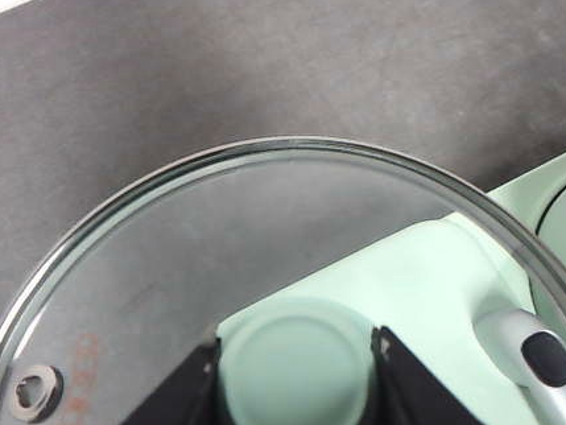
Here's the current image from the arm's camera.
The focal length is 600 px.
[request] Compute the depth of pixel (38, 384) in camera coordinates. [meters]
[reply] 0.158 meters.
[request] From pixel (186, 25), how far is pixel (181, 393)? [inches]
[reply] 16.4 inches.
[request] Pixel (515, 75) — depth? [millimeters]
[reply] 446 millimeters.
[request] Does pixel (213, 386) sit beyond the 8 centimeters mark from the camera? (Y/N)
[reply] Y.
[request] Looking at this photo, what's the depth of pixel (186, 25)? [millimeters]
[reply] 468 millimeters.
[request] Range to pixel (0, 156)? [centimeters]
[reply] 43.2 centimeters.
